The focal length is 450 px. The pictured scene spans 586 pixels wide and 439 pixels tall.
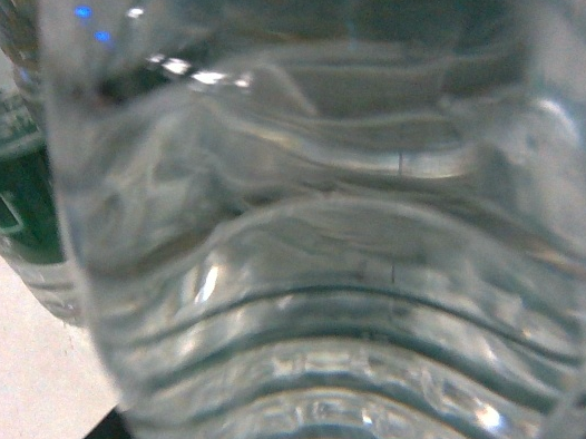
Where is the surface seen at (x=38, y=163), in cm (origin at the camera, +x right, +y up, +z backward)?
(-8.4, 1.9, -14.6)

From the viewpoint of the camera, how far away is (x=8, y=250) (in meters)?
0.165

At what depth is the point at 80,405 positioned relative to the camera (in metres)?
0.197

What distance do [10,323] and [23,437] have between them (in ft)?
0.204

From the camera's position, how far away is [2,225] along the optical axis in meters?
0.154

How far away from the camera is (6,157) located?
0.453ft

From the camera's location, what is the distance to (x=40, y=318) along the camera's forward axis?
0.227 meters

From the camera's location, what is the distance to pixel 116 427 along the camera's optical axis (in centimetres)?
7.0

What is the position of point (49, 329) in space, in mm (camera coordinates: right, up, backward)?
(-125, -57, -222)

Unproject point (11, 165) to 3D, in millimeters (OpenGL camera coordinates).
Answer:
(-90, 17, -140)

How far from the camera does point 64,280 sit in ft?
0.609

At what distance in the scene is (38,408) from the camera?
0.646ft

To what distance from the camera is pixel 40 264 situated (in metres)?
0.172
